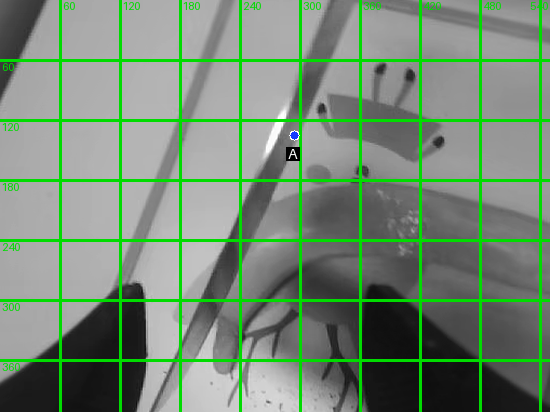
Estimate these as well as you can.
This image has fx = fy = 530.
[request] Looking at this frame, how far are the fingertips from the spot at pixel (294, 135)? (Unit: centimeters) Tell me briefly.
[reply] That's about 18.3 cm.
